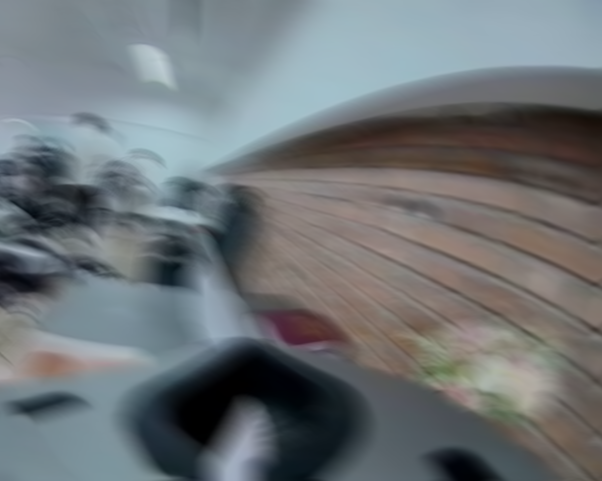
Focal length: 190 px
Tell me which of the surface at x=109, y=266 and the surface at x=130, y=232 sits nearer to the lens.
the surface at x=109, y=266
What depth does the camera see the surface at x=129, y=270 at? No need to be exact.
6 feet
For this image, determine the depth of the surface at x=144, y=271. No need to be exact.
6 feet
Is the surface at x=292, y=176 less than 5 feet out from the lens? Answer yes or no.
yes
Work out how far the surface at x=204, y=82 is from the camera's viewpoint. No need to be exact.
10 feet
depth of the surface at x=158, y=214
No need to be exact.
5 feet
